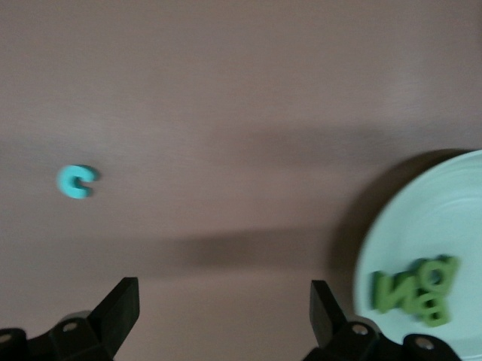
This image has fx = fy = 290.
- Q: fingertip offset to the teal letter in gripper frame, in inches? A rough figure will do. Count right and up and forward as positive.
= (-5, 2, 2)
